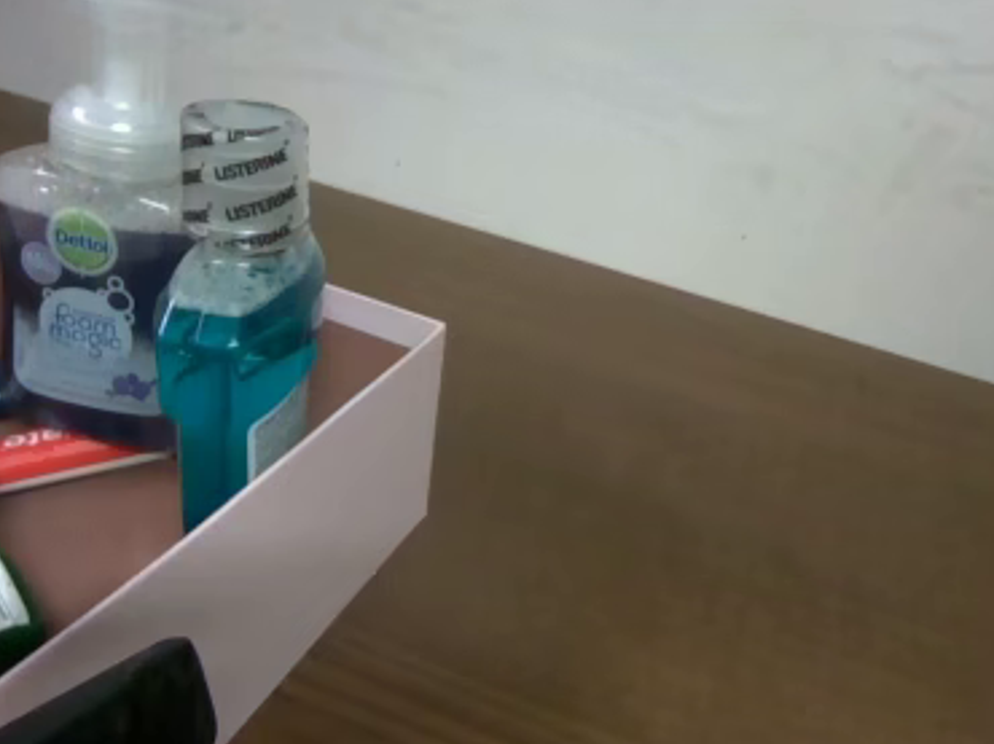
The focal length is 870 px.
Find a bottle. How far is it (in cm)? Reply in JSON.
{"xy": [243, 302], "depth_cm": 23.1}
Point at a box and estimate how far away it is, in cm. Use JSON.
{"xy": [243, 586], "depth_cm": 24.0}
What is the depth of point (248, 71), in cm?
66.1
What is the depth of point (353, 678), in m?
0.294
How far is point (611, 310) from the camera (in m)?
0.585
